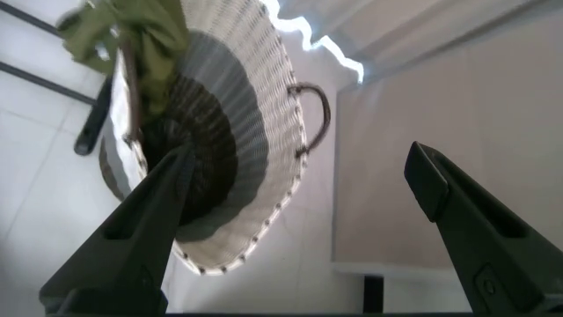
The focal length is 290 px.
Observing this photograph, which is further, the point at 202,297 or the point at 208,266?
the point at 202,297

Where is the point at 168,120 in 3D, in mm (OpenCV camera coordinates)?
(-323, -113, 835)

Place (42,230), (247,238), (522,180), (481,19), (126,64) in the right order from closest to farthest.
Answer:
(126,64) → (247,238) → (42,230) → (522,180) → (481,19)

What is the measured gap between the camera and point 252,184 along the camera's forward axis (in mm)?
690

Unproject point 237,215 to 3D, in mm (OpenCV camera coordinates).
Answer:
(-86, 118, 600)

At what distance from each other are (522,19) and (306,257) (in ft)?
3.792

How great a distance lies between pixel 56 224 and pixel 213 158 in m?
0.407

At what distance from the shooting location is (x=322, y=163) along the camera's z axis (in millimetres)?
1257

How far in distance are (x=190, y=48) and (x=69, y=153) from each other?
0.391 meters

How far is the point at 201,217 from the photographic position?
0.717 m

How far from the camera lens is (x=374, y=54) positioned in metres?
1.371

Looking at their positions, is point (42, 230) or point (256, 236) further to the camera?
point (42, 230)

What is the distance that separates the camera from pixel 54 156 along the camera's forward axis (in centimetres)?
67.5

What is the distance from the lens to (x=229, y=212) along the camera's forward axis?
2.143 feet

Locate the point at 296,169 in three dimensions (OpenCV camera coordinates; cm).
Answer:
(3.4, 2.0, 55.8)

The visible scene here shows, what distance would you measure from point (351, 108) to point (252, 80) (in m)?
0.766

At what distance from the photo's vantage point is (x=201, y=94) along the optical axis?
2.636 feet

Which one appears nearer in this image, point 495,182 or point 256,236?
point 256,236

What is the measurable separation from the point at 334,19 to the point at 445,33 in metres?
0.464

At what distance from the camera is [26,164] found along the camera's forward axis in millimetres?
641

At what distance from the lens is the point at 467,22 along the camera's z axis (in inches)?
43.78

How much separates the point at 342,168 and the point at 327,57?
1.834ft

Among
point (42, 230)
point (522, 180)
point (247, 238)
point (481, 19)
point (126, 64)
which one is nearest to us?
point (126, 64)
